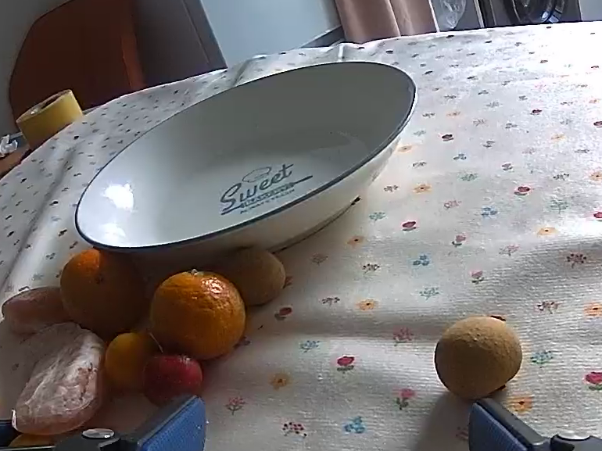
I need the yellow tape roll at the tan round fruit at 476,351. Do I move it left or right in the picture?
right
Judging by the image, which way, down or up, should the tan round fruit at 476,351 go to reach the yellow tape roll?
up
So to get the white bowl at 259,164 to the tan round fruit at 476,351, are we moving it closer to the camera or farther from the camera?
closer
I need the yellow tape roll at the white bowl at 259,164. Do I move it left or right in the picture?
right
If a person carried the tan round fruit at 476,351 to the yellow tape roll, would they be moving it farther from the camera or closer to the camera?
farther
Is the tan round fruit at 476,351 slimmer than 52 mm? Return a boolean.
true
